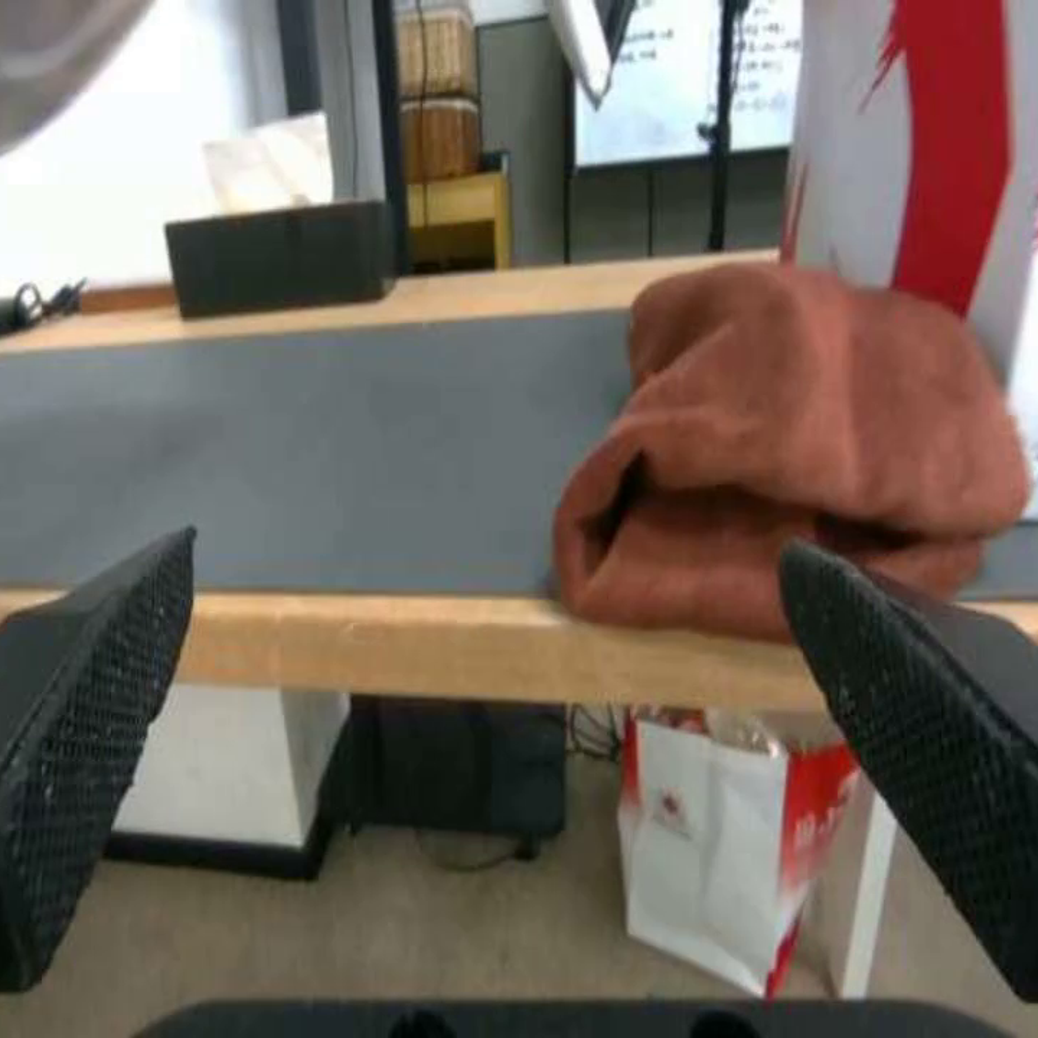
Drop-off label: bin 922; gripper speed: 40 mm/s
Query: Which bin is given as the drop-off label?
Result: The drop-off label is bin 922.
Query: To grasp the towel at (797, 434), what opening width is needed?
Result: about 12 centimetres
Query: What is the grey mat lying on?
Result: The grey mat is lying on the wooden table.
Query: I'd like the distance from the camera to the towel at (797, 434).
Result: about 19 centimetres
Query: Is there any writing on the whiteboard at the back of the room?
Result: Yes, there is writing on the whiteboard.
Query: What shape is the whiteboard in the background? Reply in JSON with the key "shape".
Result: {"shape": "rectangular"}
